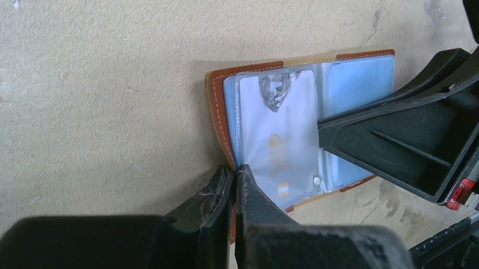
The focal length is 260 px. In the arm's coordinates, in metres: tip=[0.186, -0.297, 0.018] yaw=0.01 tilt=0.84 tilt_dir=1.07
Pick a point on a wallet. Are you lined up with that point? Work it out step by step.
Wallet: pixel (270, 98)
Spot straight below the gripper: (228, 166)
Error right in the image ≈ 0.019 m
Error up in the image ≈ 0.042 m
Image right, in the arm's axes = (cos(yaw), sin(yaw)) = (cos(0.01), sin(0.01)) = (1.000, 0.010)
Image up, in the arm's axes = (-sin(yaw), cos(yaw)) = (-0.010, 1.000)
Move = error right × image right + error up × image up = 0.019 × (1.000, 0.010) + 0.042 × (-0.010, 1.000) = (0.019, 0.042) m
Goal = tip + move = (0.186, -0.297) + (0.019, 0.042) = (0.205, -0.255) m
Distance to move = √(0.019² + 0.042²) = 0.046 m
Lined up (within 0.02 m)? 0.046 ≥ 0.02, so no
